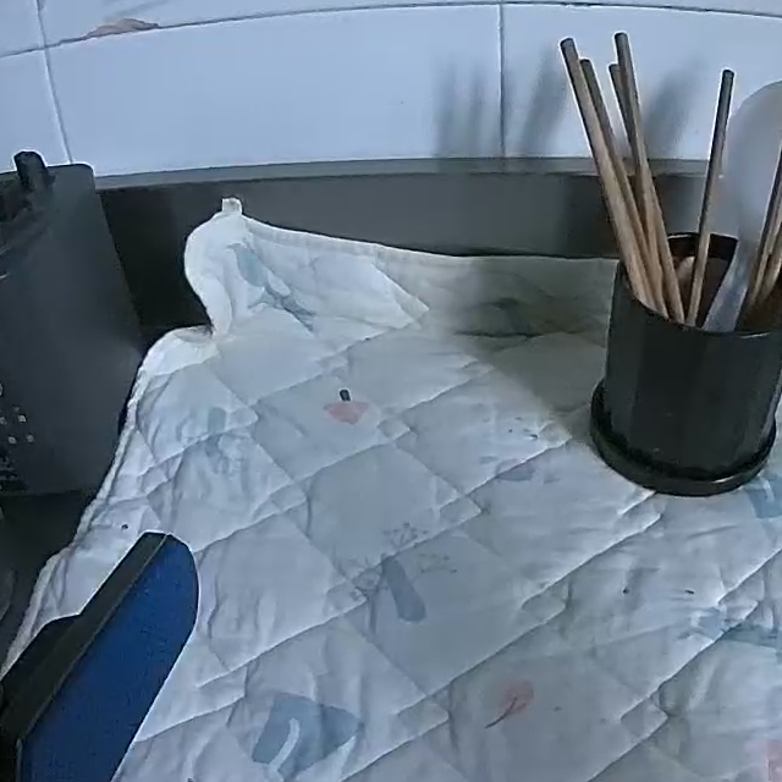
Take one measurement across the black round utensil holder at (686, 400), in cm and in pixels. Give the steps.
Physical size ≈ 9.6 cm
Opposite edges: (605, 372), (776, 405)
Size in pixels = √((776 − 605)² + (405 − 372)²) = 174 px
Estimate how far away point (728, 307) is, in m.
0.41
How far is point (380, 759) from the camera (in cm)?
28.0
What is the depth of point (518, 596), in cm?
35.2
